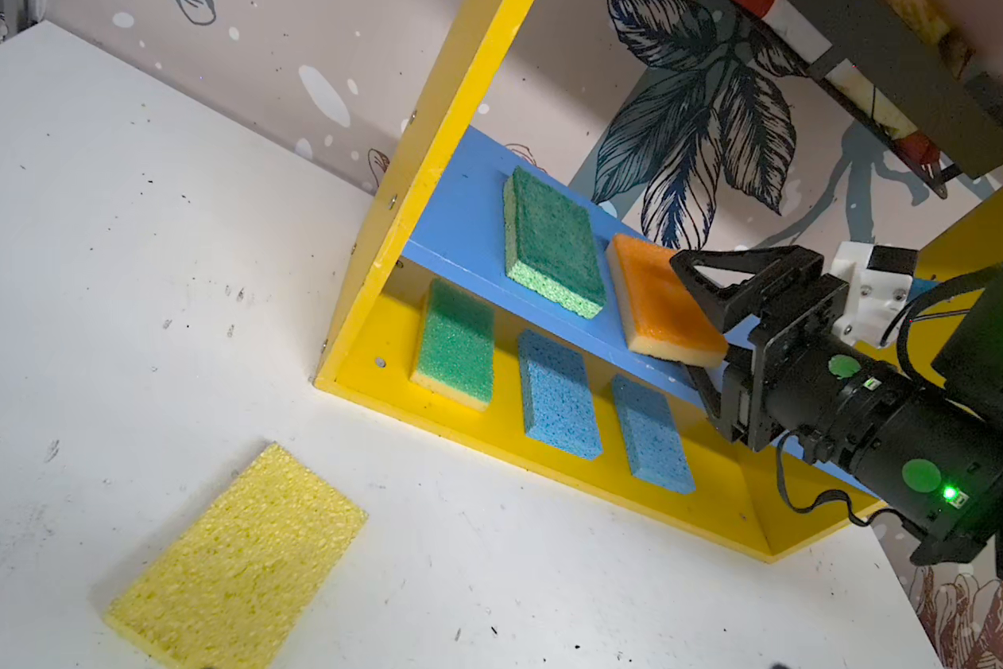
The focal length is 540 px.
Is the orange sponge at (670, 330) lost if only the right half of the frame is kept?
no
If this image loads line by line from the top down, which of the orange sponge at (670, 330) or the yellow sponge at (214, 605) appears on screen first?
the orange sponge
Would shoving the orange sponge at (670, 330) leftward bring it closer to the middle of the picture?
yes
Which side of the frame, left or right, is free of the yellow sponge at (214, 605)?
right
Two claims: the blue sponge at (553, 377) is to the left of the yellow sponge at (214, 605), or the blue sponge at (553, 377) is to the right of the yellow sponge at (214, 605), from the camera's view. Which direction appears in the false claim: left or right?
left
